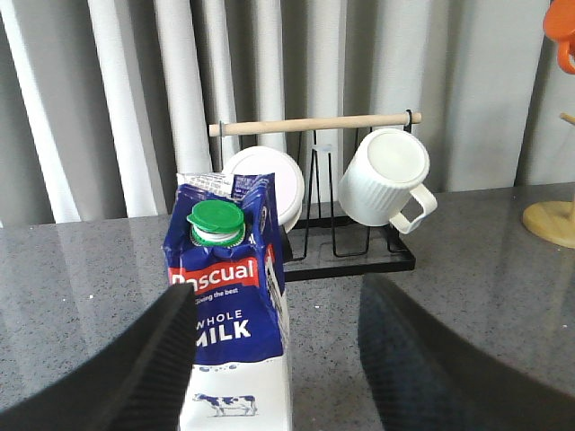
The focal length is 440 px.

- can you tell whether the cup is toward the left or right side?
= right
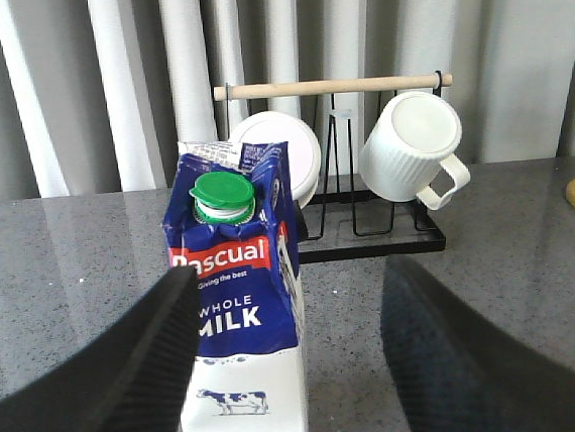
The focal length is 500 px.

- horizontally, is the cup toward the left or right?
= right
